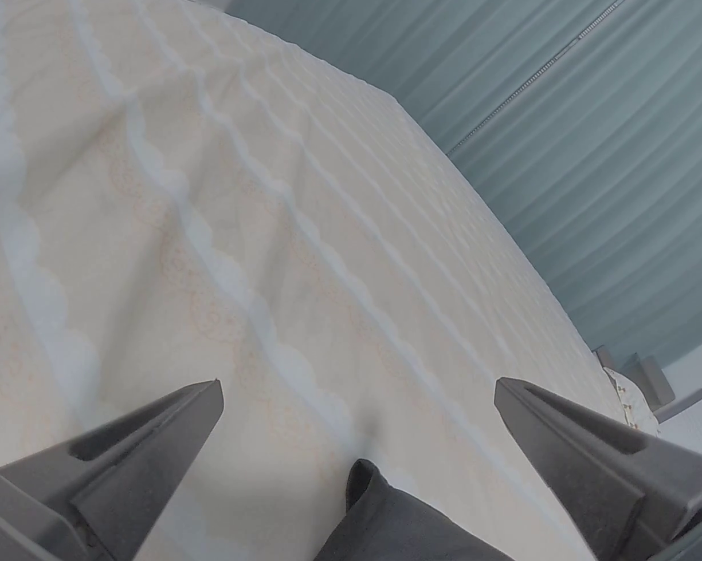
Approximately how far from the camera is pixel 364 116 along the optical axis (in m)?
0.497

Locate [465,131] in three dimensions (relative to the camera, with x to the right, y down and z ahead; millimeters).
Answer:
(522, -668, 1191)

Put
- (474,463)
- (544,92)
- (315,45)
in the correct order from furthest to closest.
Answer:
(315,45) > (544,92) > (474,463)

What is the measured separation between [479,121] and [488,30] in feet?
1.428

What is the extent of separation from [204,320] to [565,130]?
148.7 centimetres

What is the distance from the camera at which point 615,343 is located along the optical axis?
4.208 ft

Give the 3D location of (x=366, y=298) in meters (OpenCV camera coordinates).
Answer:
(0.010, 0.012, 0.203)

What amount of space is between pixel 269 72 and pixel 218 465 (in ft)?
1.296

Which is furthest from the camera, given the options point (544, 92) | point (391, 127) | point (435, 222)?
point (544, 92)

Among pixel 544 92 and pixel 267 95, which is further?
pixel 544 92

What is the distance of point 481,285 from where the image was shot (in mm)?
399

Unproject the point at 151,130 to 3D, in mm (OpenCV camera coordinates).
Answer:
(-120, -85, 142)

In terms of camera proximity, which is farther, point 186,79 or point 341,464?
point 186,79

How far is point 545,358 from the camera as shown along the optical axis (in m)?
0.442

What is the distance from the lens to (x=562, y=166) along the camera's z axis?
1.076 meters

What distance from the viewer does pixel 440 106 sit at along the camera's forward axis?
3.899 feet

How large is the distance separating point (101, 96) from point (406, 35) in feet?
4.948

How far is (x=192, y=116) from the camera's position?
0.175m

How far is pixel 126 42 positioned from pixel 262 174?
17.1cm

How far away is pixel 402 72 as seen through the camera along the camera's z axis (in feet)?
3.931

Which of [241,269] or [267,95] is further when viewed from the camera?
[267,95]

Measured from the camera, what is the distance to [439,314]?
0.867ft

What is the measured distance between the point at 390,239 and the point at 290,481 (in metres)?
0.216
